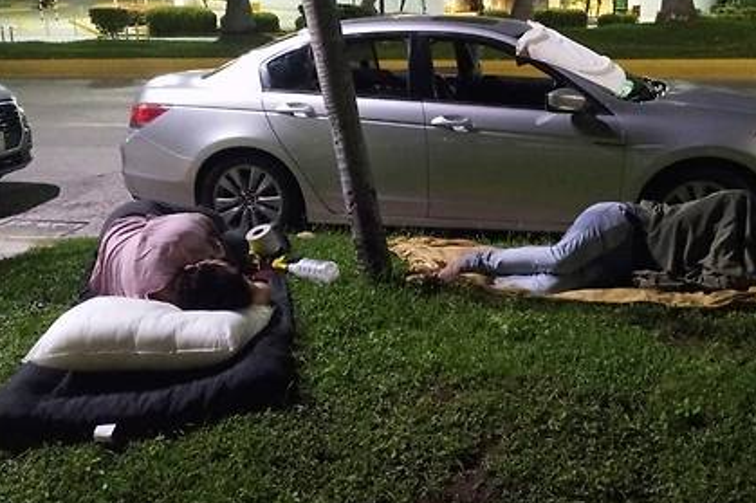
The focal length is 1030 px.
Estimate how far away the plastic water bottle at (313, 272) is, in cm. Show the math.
Edge pixels: (286, 268), (340, 273)
Physical size: about 26.0 cm
Size in pixels = sqrt((340 - 286)^2 + (273 - 268)^2) = 54 px
Distance from the camera = focal length * physical size / size in pixels = 1030 * 26.0 / 54 = 495.9 cm
